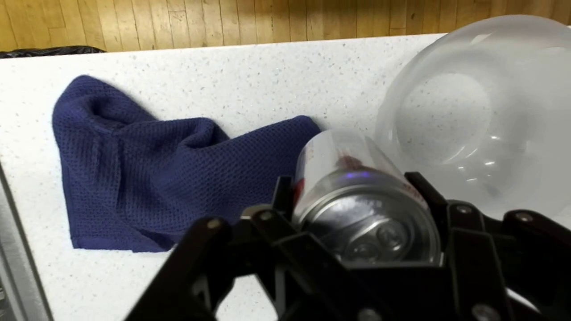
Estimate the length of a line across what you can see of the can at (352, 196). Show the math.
Actual span ≈ 5.2 cm
Endpoints: (294, 196), (421, 196)
Apparent span = 421 - 294 = 127 px
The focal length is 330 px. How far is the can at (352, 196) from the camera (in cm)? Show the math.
Depth = focal length * actual span / apparent span = 330 * 5.2 / 127 = 13.5 cm
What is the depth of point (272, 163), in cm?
33.2
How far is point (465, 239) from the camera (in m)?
0.10
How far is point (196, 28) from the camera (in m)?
1.13
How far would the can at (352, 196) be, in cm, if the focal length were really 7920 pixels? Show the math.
Depth = focal length * actual span / apparent span = 7920 * 5.2 / 127 = 324.3 cm
